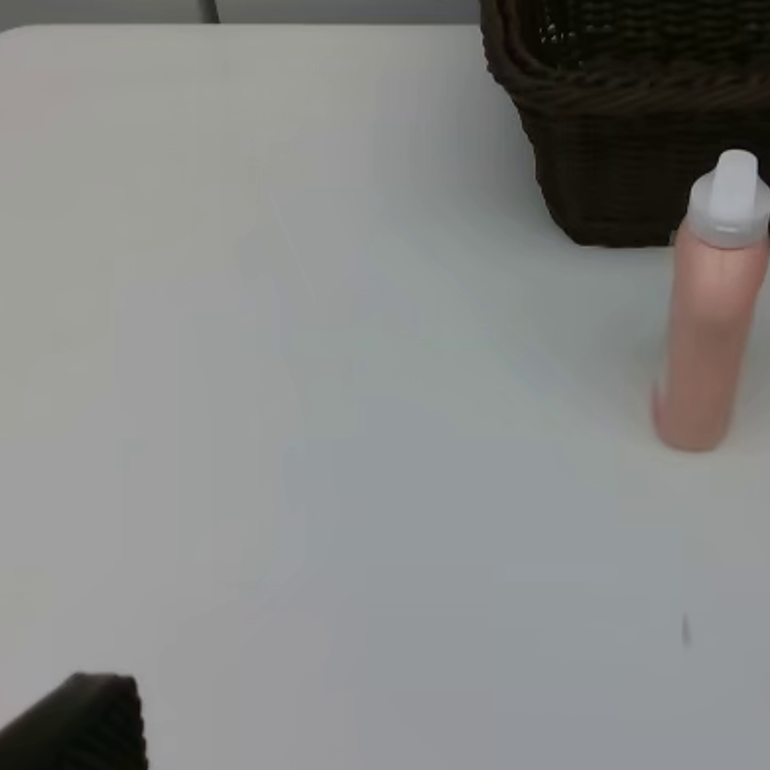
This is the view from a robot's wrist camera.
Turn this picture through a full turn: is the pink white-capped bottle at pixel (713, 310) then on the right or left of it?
right
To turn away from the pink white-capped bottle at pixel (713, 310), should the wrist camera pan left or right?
left
